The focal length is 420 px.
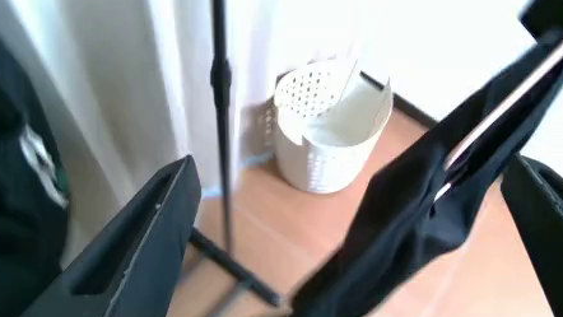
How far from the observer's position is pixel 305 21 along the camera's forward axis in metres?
1.20

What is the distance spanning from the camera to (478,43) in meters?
1.47

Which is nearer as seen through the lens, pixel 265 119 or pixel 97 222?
pixel 97 222

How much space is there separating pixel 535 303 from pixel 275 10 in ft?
4.14

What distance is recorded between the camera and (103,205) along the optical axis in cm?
100.0

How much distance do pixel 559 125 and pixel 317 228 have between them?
0.91 m

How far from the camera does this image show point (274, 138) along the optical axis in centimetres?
149.4

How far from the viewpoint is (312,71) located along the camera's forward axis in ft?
4.77

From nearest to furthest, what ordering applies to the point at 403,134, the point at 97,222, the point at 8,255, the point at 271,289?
the point at 8,255, the point at 97,222, the point at 271,289, the point at 403,134

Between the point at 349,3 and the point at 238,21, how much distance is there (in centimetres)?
45.7

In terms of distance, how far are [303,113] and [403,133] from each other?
49.0 cm

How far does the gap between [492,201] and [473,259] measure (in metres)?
0.29

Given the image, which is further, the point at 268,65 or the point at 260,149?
the point at 260,149

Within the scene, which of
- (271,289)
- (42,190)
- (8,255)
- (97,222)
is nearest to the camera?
(8,255)

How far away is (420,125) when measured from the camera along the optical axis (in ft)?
5.97

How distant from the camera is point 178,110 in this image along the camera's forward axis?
1021 millimetres

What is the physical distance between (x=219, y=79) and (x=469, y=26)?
116.2 centimetres

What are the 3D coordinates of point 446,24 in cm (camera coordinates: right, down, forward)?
(62.6, -50.7, 154.2)

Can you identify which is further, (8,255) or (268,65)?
(268,65)

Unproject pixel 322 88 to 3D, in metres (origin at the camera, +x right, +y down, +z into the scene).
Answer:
(0.159, -0.260, 1.559)

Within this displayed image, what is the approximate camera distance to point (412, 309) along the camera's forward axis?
4.223ft

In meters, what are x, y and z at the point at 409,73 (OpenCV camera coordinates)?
(0.557, -0.369, 1.772)

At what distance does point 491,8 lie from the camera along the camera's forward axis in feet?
4.54
